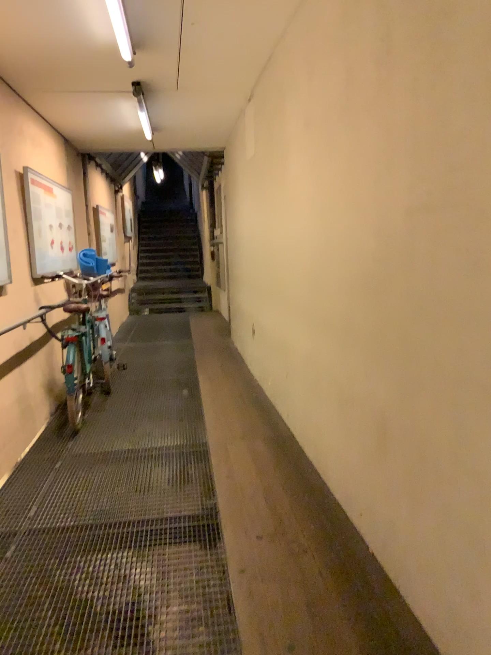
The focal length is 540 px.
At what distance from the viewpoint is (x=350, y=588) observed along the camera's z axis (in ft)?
6.79

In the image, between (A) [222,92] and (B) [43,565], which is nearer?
(B) [43,565]

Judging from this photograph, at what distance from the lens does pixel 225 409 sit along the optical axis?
4473 millimetres

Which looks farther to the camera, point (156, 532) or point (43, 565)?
point (156, 532)

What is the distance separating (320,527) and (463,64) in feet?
6.48

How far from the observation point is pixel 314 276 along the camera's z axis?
9.77ft

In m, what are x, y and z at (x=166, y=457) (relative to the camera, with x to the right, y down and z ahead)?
(-0.49, 0.87, 3.44)

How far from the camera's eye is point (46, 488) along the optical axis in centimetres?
305

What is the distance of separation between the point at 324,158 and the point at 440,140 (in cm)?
117

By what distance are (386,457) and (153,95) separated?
3.49m

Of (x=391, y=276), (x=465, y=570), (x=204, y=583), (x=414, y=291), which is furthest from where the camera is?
(x=204, y=583)

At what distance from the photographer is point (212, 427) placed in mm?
4020

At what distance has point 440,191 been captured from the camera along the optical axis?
1.57m

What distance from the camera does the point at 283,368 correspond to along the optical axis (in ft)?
12.8

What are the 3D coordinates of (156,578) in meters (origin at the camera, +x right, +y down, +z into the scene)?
(-0.35, 1.03, 2.18)

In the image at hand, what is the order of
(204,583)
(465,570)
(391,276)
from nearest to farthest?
1. (465,570)
2. (391,276)
3. (204,583)

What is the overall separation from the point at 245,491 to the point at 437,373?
1607 mm

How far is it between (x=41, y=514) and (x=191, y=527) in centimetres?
81

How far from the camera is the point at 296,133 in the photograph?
125 inches

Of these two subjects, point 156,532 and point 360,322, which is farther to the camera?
point 156,532

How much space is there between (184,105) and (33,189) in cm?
147

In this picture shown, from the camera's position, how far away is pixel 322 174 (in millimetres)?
2730

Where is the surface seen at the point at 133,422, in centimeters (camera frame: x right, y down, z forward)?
(-86, 78, 419)
